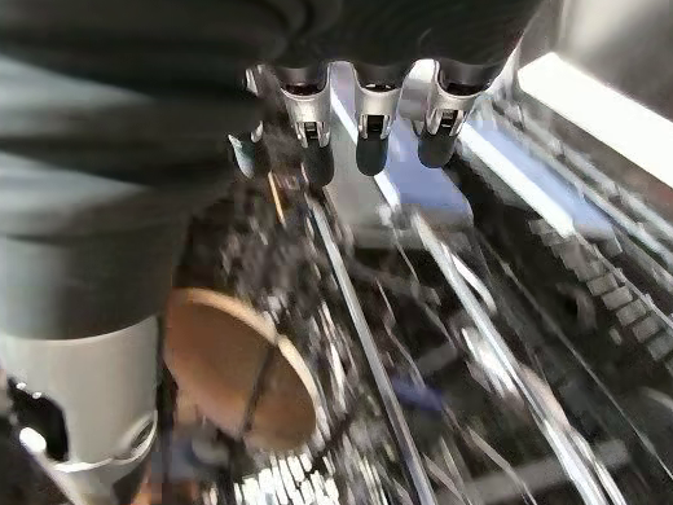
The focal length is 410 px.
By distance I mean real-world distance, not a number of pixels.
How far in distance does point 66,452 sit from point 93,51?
0.329ft

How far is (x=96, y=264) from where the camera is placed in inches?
2.65

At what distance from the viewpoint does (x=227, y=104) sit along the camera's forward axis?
0.214ft

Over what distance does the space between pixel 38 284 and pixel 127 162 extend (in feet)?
0.09

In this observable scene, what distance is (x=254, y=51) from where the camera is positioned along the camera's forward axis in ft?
0.21

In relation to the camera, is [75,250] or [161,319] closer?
[75,250]

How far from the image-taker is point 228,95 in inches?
2.58

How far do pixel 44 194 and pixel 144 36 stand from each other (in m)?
0.03

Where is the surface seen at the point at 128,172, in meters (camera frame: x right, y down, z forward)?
(-0.031, -0.012, 0.061)

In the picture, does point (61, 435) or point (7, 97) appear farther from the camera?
point (61, 435)

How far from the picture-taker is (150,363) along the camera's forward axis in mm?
94

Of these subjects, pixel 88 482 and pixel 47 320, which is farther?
pixel 88 482

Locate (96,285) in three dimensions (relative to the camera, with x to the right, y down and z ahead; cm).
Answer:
(-4.2, 0.6, 7.0)

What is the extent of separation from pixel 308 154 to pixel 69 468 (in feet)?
0.47

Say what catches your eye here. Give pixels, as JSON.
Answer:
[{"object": "round tan plate", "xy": [232, 378]}]

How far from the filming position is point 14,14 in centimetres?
4.5

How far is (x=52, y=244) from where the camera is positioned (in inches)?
2.44

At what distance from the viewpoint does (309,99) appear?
6.13 inches
